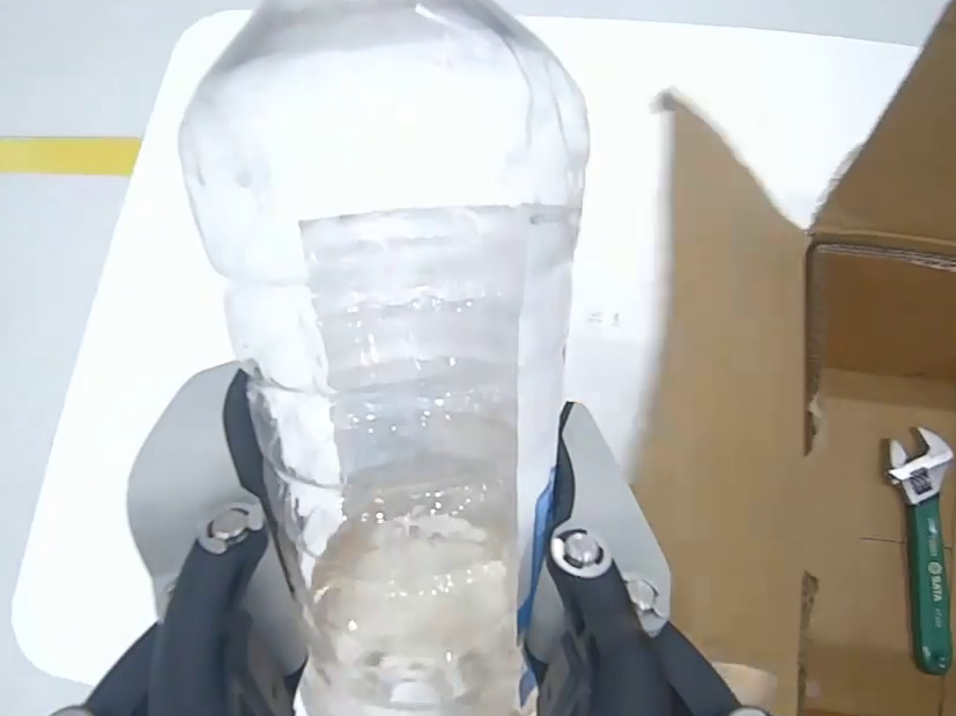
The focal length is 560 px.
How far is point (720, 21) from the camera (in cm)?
115.8
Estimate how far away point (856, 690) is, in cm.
32.8
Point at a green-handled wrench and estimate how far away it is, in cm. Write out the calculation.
Position in the image: (926, 550)
Edge pixels: (919, 427), (919, 668)
Apparent size = 668 − 427 = 241 px
Real size ≈ 15.5 cm
Distance from the camera = focal length × real size ÷ apparent size = 560 × 15.5 ÷ 241 = 36.0 cm
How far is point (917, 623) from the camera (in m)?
0.331
